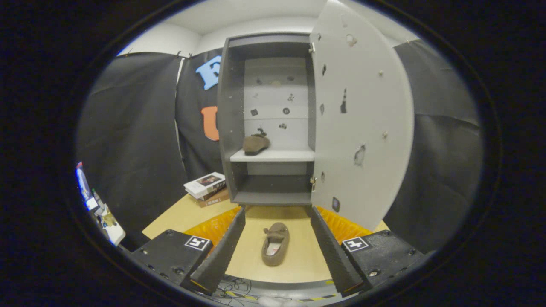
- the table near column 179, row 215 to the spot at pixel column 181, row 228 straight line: 5 inches
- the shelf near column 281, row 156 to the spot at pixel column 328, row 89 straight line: 13 inches
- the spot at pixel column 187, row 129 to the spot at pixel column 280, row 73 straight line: 33 inches
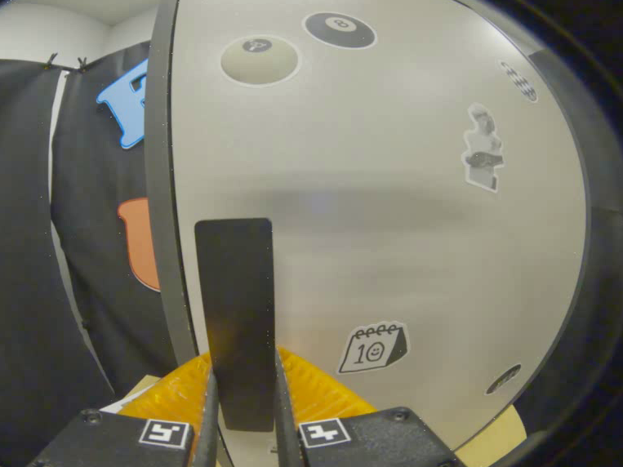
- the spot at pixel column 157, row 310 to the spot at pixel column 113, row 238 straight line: 12 inches
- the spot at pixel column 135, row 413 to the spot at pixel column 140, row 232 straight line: 28 inches
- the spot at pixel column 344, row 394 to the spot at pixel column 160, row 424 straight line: 3 inches
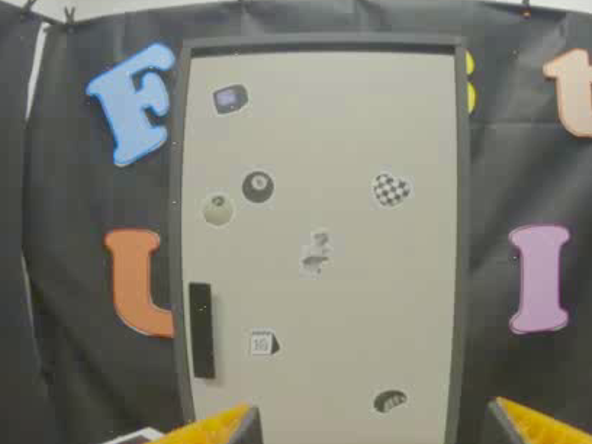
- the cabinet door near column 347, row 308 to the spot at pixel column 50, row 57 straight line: 52 inches
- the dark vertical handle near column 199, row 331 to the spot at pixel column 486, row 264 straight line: 33 inches
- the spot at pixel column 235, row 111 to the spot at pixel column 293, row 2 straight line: 33 inches
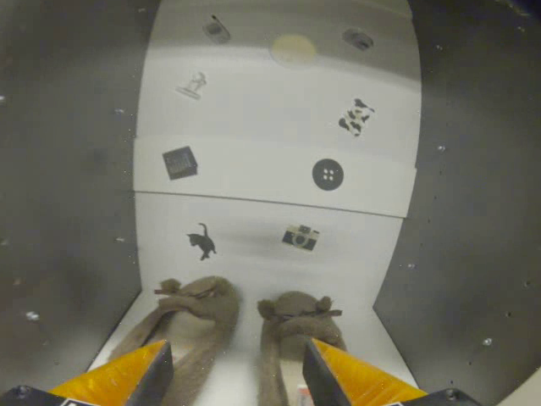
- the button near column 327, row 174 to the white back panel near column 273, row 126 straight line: 3 inches
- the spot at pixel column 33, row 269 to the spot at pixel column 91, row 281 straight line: 3 inches
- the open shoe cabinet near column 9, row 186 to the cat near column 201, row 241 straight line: 9 inches
